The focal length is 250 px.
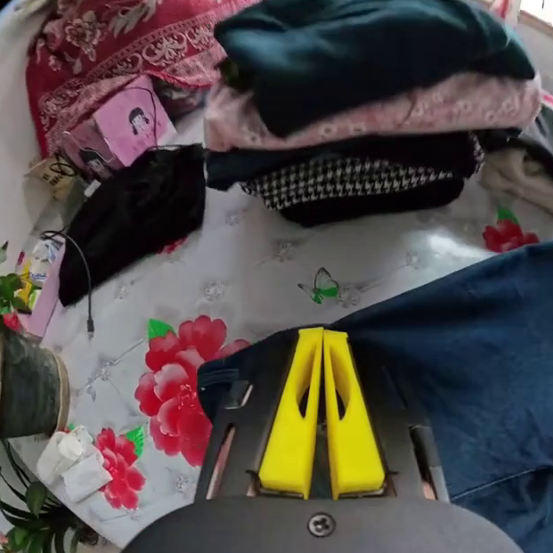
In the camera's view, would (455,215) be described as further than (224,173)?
Yes

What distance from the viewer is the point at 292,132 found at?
7.84 inches

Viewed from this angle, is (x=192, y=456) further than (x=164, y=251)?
No

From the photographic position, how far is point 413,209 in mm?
363

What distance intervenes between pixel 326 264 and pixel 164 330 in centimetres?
26.5

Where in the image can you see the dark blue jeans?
(511, 359)

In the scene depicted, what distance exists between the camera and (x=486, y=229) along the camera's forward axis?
32.4cm

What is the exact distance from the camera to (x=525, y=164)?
270mm

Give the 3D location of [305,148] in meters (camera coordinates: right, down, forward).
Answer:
(0.022, -0.117, 0.216)

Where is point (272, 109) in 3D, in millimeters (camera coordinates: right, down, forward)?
(-9, -135, 184)

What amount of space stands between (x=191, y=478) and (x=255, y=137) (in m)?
0.393

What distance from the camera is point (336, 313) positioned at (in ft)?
1.038

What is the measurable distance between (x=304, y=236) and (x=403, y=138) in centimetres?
20.5

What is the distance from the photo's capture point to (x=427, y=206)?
1.159ft

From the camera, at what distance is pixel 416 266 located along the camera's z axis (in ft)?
1.055

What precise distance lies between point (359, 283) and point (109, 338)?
43.1cm

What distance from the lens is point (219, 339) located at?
0.338 m
